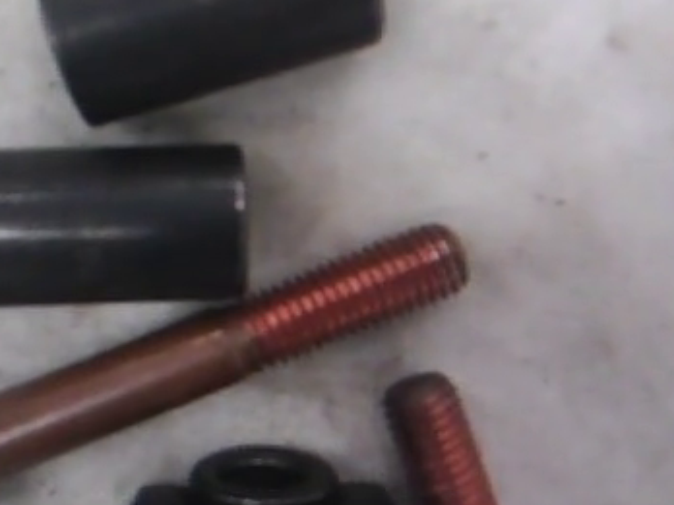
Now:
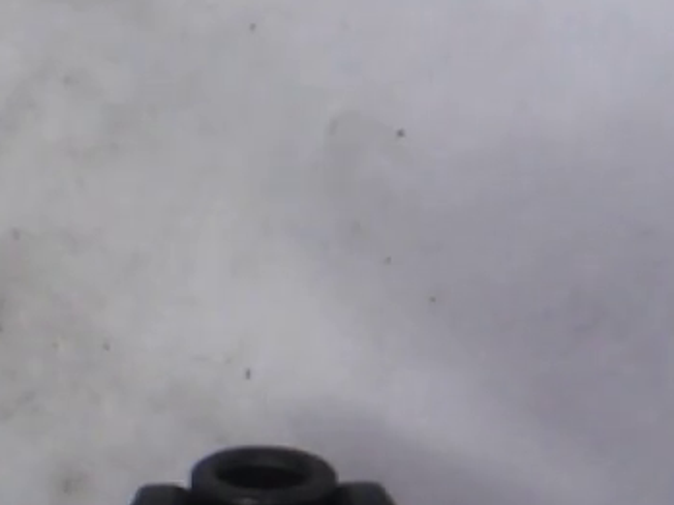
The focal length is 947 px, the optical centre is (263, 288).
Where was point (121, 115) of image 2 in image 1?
out of view
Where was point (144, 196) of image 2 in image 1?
out of view
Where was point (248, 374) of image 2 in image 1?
out of view
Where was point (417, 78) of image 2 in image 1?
out of view
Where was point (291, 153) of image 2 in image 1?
out of view
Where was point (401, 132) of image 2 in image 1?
out of view
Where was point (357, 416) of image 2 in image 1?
out of view
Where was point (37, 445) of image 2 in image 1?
out of view
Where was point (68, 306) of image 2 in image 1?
out of view
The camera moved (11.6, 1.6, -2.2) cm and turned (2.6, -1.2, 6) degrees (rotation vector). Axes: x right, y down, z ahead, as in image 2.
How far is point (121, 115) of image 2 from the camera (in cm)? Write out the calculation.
In image 1: out of view, so can't triangulate
Estimated depth ~ 14.1 cm
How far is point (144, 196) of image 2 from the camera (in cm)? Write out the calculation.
In image 1: out of view, so can't triangulate
Estimated depth ~ 14.3 cm
